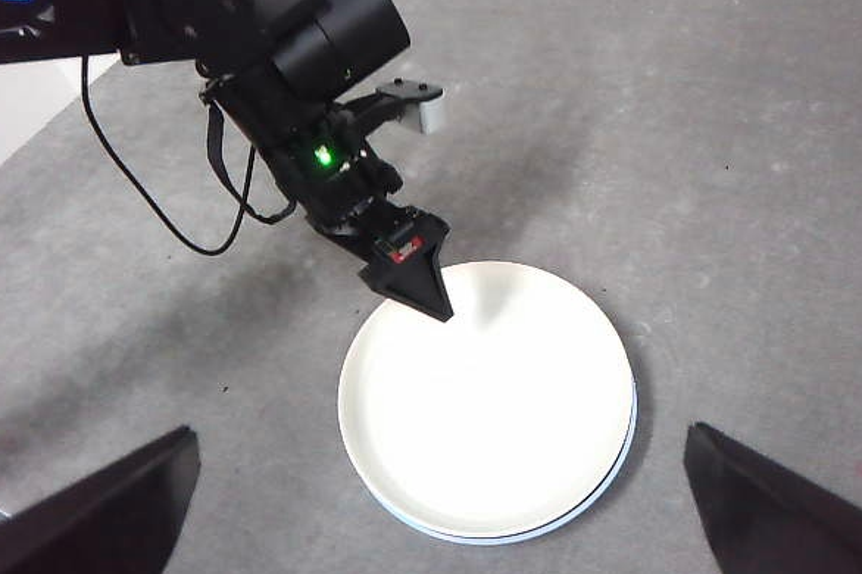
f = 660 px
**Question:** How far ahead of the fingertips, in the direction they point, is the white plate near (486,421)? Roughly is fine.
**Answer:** 30 cm

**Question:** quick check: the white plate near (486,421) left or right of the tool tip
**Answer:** right

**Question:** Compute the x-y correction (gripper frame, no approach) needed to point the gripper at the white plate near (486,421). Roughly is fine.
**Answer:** right: 3 cm, down: 19 cm

